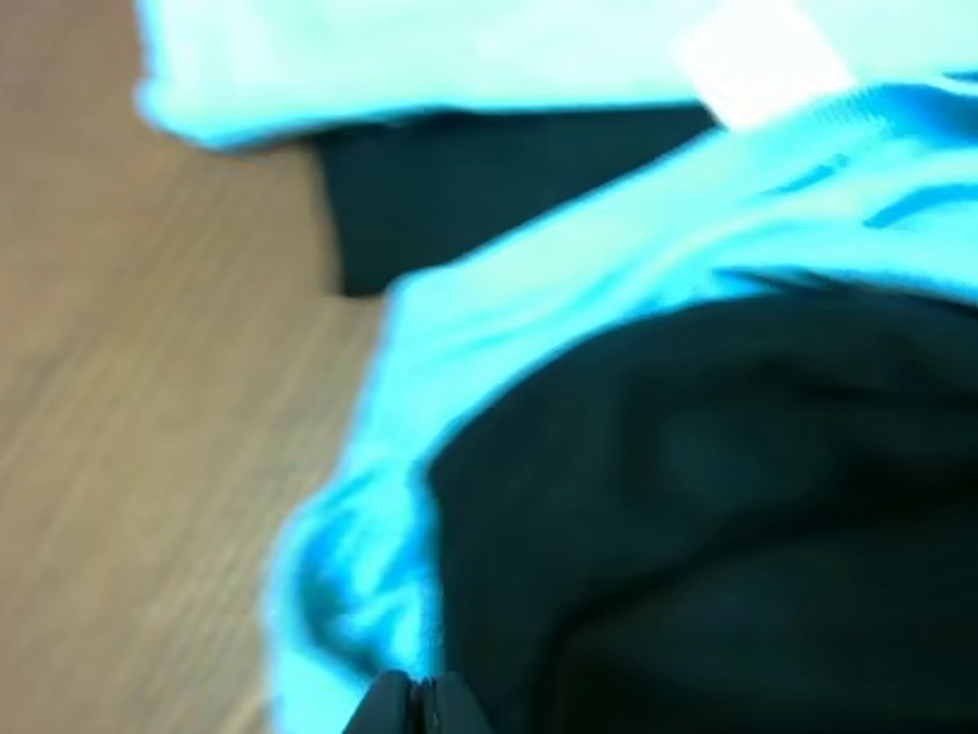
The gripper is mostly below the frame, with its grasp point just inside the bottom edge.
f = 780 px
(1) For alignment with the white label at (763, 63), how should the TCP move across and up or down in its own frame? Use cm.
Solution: Move the gripper 8.6 cm right and 7.4 cm up.
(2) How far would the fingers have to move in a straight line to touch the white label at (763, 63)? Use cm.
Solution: The gap is 18.3 cm.
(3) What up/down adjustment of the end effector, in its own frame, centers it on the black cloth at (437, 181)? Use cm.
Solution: Shift 4.4 cm up.
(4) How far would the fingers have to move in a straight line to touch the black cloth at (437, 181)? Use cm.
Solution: The gap is 16.1 cm.
